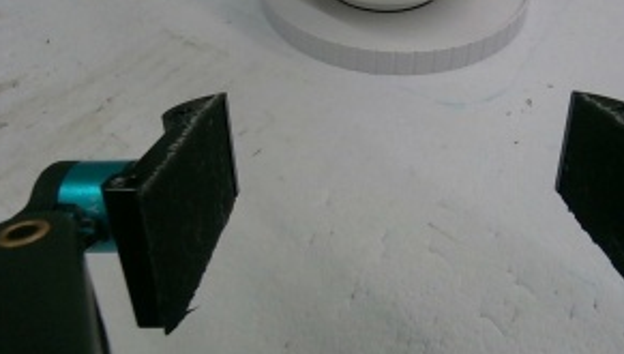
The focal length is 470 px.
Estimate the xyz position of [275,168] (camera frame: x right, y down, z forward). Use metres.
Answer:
(-0.015, -0.004, 0.208)

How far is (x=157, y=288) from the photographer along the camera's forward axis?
7.9 cm

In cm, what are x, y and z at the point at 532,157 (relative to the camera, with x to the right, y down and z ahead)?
(9.9, -0.9, 20.0)

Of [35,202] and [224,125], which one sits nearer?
[35,202]

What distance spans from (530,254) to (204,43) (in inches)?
7.92

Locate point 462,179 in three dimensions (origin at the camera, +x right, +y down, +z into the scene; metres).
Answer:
(0.065, 0.001, 0.196)

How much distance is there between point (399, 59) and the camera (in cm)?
23.4

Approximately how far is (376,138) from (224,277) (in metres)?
0.090

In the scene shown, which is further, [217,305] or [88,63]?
[88,63]

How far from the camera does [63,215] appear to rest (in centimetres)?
7.5

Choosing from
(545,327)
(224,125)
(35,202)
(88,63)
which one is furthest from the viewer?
(88,63)

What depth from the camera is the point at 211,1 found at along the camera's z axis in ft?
0.962

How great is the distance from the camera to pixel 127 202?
0.075 m

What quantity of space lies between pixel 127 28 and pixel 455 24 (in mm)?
189

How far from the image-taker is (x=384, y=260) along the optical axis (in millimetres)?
176

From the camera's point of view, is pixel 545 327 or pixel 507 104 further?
pixel 507 104

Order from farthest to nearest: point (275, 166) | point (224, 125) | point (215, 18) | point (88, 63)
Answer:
point (215, 18) > point (88, 63) > point (275, 166) > point (224, 125)

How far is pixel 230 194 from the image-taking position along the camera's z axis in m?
0.115

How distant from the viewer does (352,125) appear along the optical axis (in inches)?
8.67

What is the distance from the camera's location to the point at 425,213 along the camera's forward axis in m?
0.187

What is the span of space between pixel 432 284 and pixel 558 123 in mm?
107

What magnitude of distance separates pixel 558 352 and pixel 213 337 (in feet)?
0.379

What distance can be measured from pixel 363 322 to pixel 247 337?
0.129 ft
